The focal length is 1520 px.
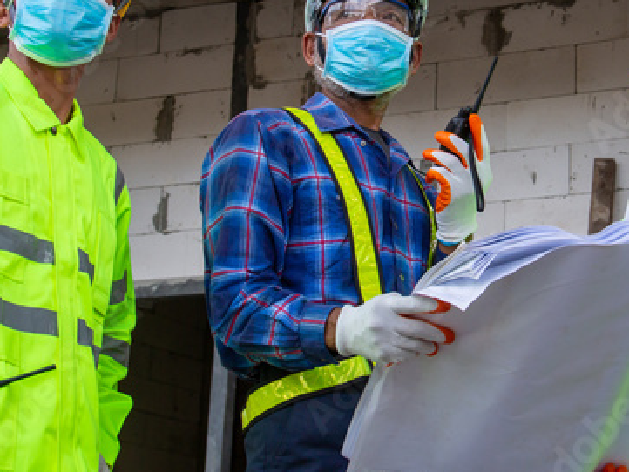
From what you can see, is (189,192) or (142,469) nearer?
(189,192)

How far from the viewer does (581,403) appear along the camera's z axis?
274cm

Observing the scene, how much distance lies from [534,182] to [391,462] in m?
4.63

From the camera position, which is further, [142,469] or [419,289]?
[142,469]

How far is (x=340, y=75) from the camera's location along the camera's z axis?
9.73 ft

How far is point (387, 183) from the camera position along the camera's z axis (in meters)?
2.90

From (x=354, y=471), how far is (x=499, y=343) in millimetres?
313

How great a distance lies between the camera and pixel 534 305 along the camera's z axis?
8.19 feet

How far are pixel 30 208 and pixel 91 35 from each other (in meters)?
0.44

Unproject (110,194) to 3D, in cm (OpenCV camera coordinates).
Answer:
(-40, -8, 304)

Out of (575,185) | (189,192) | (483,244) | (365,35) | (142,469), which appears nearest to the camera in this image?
(483,244)

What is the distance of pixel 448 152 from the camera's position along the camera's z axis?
2.99 meters

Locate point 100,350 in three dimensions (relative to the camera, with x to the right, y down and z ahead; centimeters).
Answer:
(-42, 22, 312)

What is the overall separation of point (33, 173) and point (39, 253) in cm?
15

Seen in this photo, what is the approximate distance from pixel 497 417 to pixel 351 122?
0.65 meters

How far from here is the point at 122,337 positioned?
3.17 metres

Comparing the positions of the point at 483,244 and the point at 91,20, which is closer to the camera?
the point at 483,244

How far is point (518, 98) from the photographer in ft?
23.7

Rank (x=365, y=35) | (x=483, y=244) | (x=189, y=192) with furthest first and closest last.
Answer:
(x=189, y=192) → (x=365, y=35) → (x=483, y=244)

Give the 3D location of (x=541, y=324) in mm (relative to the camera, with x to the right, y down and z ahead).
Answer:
(379, 150, 2535)

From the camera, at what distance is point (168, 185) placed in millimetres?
8264

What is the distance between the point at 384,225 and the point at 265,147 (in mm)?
270

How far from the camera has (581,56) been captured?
7.12m
